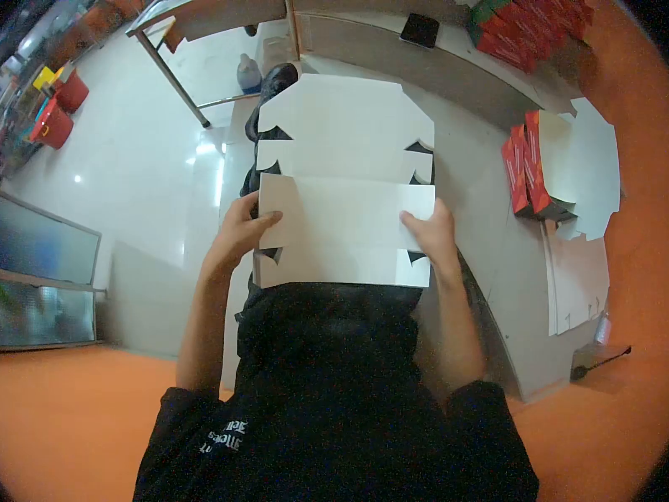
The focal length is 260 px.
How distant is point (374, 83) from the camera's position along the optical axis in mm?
369

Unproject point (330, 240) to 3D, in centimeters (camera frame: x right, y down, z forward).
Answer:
(-0.6, -1.6, 39.9)

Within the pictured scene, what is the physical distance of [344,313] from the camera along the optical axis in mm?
402

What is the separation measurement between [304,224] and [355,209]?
84 mm

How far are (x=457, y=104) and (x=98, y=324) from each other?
1887 millimetres

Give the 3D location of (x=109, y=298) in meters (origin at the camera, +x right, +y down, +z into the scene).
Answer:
(-1.344, 0.279, 1.073)

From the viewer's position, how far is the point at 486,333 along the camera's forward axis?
42.1 centimetres

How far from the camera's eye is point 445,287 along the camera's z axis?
0.341m

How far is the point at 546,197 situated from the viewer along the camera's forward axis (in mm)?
362

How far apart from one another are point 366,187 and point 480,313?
0.323m

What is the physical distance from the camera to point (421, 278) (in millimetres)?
406

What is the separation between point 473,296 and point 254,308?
0.395 meters

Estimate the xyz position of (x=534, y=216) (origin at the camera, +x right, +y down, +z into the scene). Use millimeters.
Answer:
(488, -84, 481)

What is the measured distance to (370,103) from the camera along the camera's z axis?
14.87 inches

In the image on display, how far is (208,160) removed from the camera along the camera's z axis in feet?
3.782

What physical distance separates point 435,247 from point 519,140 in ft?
1.190

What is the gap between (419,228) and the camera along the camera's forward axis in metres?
0.360

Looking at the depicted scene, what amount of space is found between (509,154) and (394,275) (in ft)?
1.369
